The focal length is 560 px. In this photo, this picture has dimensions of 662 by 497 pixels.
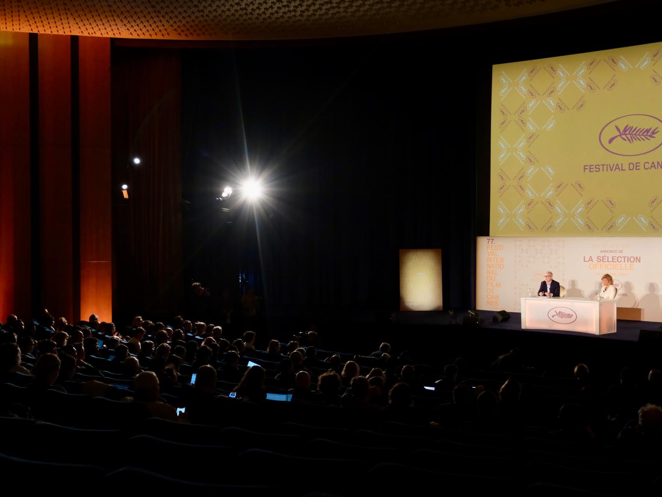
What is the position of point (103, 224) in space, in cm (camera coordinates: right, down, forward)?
(-492, -51, 1225)

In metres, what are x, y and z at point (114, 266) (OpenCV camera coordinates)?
(-5.33, 0.44, 13.91)

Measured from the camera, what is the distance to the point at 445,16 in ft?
36.1

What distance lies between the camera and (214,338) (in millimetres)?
7837

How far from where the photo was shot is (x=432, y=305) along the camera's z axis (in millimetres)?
13247

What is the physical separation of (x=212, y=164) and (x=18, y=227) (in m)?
4.82

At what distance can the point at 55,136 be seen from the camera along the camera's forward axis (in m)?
11.9

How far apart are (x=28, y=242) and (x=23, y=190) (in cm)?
108

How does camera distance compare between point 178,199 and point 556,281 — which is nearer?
point 556,281

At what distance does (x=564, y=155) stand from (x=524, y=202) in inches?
48.1

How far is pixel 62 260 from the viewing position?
11959mm

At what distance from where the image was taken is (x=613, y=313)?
31.8 feet

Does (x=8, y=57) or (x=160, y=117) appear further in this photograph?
(x=160, y=117)

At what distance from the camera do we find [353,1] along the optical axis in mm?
10341

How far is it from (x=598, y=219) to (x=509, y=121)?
2834 mm

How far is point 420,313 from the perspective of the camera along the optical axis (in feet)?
41.9

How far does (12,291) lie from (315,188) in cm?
732

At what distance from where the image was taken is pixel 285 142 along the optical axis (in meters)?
14.8

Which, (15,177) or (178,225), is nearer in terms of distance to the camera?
(15,177)

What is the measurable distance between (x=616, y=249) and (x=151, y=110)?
11.2 m

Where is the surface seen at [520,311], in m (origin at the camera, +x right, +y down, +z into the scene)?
(4.28, 1.43, 12.71)
